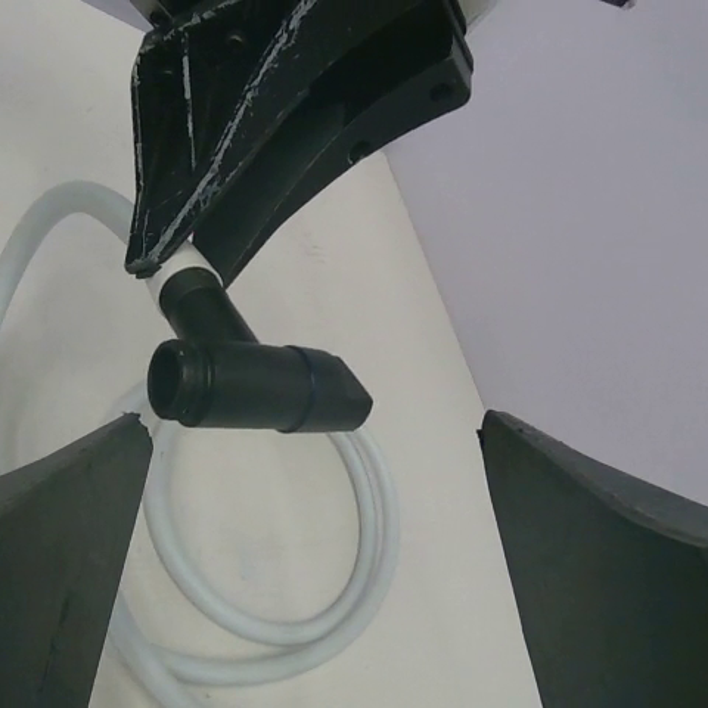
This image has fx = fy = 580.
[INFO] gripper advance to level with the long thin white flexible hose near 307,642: 24 millimetres
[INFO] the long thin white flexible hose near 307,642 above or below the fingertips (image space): below
